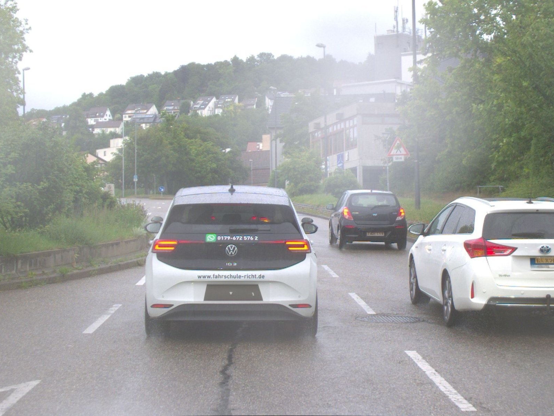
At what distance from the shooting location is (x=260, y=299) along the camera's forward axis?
1120 centimetres

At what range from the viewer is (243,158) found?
11.3 metres

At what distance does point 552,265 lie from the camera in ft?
39.9

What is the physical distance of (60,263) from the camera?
758 inches

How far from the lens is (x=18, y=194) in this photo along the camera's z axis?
17844mm

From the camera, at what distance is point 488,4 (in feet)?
119

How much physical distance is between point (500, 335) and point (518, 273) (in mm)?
676

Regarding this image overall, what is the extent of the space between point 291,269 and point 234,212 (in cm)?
76

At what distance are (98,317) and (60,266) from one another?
524 cm

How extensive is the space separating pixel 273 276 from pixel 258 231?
0.46m

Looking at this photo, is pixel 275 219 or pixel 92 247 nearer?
pixel 275 219

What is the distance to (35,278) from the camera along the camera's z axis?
17484 mm

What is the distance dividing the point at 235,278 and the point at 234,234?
0.42 meters

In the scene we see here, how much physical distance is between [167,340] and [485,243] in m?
3.53

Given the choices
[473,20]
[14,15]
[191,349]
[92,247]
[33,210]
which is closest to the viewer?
[191,349]

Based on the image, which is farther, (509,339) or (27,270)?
(27,270)

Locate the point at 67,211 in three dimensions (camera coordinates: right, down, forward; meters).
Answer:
(-3.82, 0.07, 21.65)

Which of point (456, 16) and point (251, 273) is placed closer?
point (251, 273)

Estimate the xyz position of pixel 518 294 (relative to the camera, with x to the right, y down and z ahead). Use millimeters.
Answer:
(2443, 865, 12010)

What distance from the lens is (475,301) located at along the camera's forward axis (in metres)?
12.3

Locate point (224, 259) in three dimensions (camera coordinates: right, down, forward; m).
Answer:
(-0.50, 0.49, 11.32)

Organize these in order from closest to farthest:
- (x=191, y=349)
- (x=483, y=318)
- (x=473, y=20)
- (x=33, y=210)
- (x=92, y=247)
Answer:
(x=191, y=349) → (x=483, y=318) → (x=33, y=210) → (x=92, y=247) → (x=473, y=20)

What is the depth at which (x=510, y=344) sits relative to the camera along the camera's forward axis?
1211 centimetres
